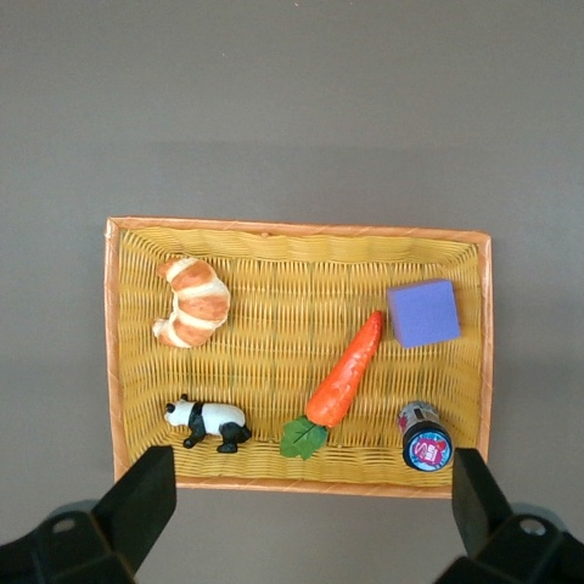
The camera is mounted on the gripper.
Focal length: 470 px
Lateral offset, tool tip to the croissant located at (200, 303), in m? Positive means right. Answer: -0.139
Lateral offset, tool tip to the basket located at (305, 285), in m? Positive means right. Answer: -0.033
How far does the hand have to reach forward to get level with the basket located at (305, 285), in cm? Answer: 38.1
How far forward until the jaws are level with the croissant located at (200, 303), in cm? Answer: 33.0
